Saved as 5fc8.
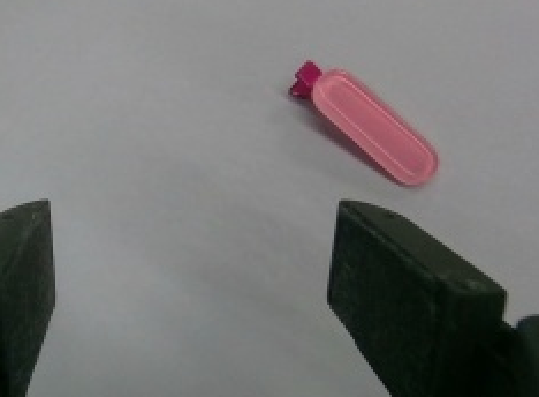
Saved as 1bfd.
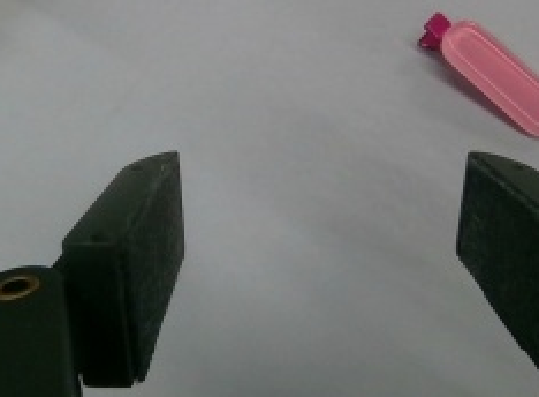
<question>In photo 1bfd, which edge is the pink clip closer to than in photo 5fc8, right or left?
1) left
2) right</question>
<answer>2) right</answer>
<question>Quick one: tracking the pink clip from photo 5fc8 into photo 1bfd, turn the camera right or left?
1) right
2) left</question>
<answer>1) right</answer>
